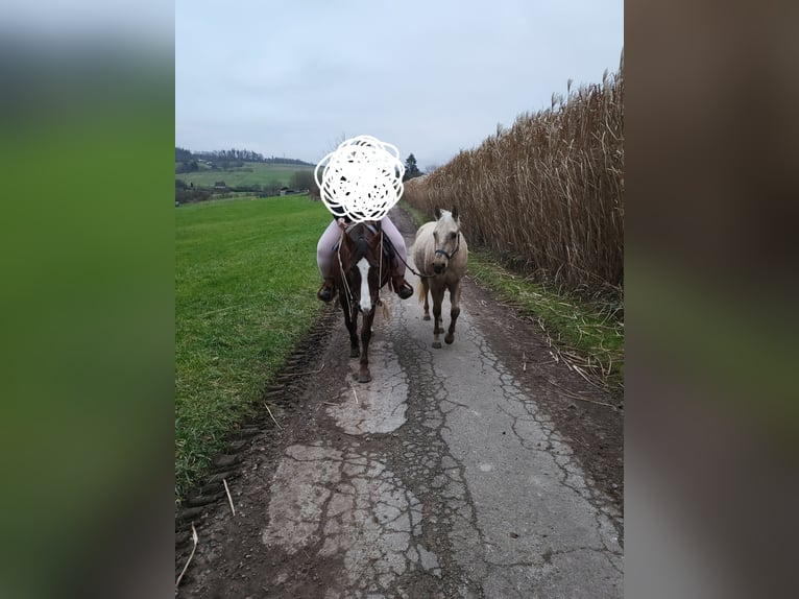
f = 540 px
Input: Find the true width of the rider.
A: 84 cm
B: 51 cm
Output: A
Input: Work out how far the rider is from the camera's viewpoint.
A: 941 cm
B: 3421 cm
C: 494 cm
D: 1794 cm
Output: C
